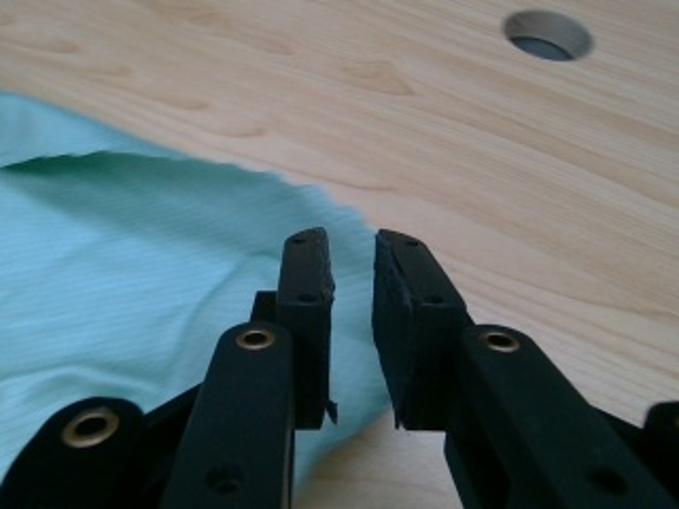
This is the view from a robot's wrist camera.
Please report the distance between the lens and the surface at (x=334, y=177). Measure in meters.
About 0.196 meters.
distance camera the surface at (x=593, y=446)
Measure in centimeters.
About 5.4 centimeters.
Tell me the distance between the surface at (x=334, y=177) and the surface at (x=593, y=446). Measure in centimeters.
About 15.6 centimeters.
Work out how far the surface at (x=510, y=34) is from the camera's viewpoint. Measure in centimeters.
About 27.5 centimeters.
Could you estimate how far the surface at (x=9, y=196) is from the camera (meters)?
About 0.170 meters.
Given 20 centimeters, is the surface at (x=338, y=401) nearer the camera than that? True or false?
True.
